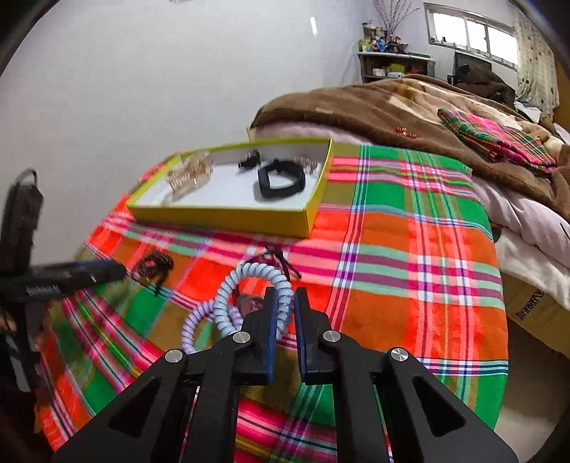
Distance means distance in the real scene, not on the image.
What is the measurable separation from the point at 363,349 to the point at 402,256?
0.11m

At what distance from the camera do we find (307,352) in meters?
0.07

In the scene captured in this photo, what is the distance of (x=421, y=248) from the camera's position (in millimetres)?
158

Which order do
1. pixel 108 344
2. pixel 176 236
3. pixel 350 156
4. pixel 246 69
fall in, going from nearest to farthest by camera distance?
pixel 108 344 < pixel 176 236 < pixel 350 156 < pixel 246 69

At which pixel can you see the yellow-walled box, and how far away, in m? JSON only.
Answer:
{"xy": [228, 217], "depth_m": 0.206}

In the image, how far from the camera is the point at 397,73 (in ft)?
4.67

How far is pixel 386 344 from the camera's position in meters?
0.12

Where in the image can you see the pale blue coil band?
[246, 285]

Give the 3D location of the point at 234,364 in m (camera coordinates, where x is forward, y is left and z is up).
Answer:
(0.063, 0.016, -0.041)

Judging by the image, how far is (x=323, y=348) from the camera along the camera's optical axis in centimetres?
7.2

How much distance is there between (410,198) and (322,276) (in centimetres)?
13.1

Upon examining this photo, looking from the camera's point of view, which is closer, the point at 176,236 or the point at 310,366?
the point at 310,366

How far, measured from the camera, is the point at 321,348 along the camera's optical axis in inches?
2.87

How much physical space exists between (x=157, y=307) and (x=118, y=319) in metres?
0.06

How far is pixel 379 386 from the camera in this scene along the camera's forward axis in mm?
60

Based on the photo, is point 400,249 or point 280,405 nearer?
point 280,405

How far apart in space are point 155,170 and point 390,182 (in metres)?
0.47

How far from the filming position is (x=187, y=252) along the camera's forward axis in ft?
0.70

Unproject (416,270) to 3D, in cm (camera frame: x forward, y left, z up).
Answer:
(14.6, -10.3, -2.4)
